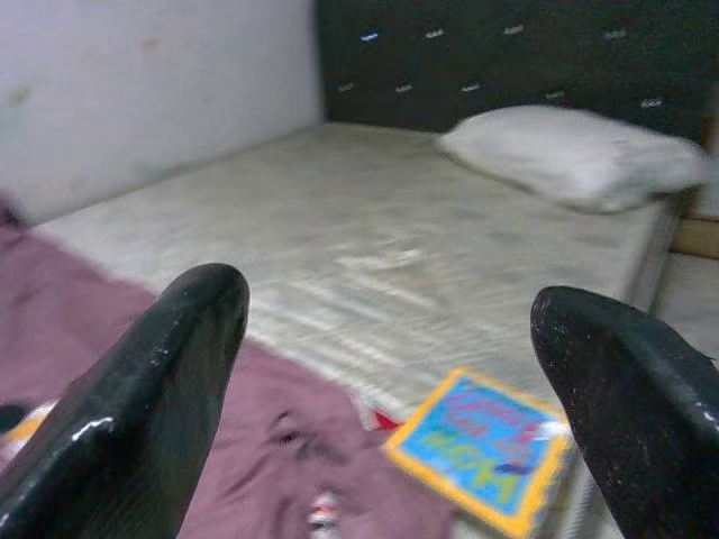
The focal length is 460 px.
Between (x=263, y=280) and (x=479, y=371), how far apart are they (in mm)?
434

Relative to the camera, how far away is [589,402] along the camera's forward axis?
0.081 metres

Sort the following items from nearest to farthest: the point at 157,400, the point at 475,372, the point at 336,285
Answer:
the point at 157,400 < the point at 475,372 < the point at 336,285

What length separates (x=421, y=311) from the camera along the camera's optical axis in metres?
0.727

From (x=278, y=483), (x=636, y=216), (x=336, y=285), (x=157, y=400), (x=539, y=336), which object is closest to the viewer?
(x=157, y=400)

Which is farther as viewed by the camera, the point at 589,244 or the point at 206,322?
the point at 589,244

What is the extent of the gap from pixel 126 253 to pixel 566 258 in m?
0.907

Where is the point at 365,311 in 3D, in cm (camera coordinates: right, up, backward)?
(0.6, -6.7, -73.9)

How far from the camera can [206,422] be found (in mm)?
81

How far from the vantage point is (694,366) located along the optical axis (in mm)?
63

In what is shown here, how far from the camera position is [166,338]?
6.8cm

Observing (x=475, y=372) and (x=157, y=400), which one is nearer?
(x=157, y=400)

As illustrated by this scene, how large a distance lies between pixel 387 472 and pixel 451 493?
0.062m

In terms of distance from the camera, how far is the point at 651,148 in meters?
1.050

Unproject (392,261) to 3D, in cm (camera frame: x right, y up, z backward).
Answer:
(5.9, 1.7, -87.3)

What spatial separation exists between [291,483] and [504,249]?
0.610 metres

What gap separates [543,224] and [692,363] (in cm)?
96.4

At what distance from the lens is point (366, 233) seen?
38.98 inches

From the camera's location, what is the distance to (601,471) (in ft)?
0.258

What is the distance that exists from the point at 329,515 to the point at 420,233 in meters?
0.666

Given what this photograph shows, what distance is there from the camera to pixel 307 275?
85.0cm

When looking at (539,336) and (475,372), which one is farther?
(475,372)

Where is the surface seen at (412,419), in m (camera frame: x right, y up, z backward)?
(0.058, -0.170, -0.519)
